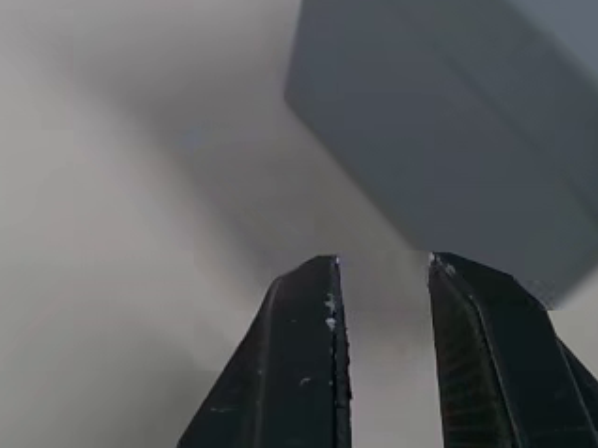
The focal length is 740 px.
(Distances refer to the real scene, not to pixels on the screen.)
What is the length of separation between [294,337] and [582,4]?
0.067 metres

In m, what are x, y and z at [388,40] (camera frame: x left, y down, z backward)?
(-0.015, -0.031, -0.125)

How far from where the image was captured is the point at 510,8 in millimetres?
103

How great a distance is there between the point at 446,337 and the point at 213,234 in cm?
6.8

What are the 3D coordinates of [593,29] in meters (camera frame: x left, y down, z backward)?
(-0.041, -0.027, -0.103)

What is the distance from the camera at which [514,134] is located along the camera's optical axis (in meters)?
0.112

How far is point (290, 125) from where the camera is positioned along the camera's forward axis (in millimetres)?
163

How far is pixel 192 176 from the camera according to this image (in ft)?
0.500

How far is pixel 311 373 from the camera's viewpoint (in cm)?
6.8

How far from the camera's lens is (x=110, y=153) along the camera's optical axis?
5.94 inches

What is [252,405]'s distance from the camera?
0.067m

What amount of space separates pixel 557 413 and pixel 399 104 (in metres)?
0.076

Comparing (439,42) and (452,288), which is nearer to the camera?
(452,288)

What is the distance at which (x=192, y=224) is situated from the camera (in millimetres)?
146

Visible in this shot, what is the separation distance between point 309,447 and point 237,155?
0.103 meters

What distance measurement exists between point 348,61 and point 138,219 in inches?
1.97

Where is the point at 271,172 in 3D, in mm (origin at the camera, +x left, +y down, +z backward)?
(5, -11, -156)

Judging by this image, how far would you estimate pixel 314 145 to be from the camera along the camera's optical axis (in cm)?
16.1

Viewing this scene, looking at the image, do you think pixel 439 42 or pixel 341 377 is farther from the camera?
pixel 439 42
